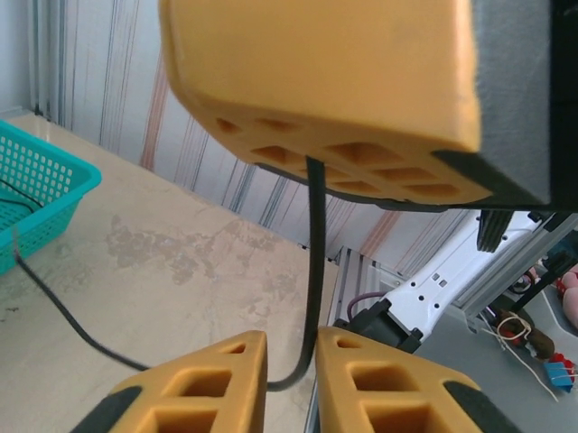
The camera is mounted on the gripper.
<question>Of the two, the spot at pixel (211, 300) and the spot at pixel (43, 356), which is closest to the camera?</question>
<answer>The spot at pixel (43, 356).</answer>
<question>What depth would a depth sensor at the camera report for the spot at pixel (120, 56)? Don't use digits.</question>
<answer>Six hundred eighty-six millimetres.</answer>
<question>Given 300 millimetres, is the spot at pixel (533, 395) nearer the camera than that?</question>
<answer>No.</answer>
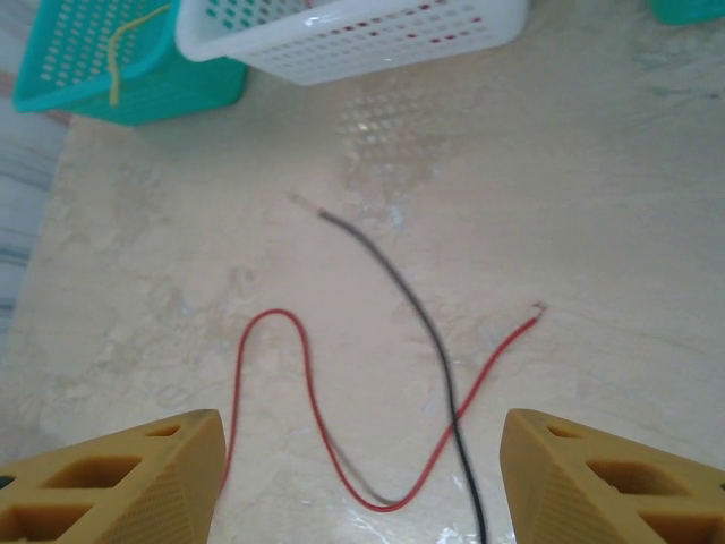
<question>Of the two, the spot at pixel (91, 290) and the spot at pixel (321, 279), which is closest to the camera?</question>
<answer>The spot at pixel (321, 279).</answer>
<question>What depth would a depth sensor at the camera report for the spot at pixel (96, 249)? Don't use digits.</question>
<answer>Five hundred fourteen millimetres.</answer>
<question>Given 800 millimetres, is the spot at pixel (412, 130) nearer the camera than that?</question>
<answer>Yes.</answer>
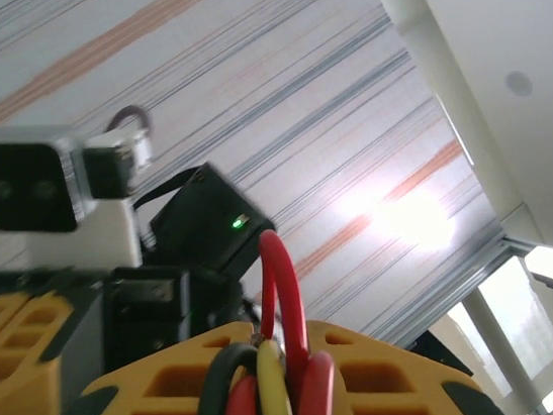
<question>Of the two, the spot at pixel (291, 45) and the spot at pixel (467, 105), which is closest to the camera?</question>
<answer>The spot at pixel (291, 45).</answer>
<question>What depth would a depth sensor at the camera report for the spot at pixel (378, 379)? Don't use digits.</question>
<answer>Seventy-three millimetres.</answer>
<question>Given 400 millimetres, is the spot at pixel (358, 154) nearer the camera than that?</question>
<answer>No.</answer>
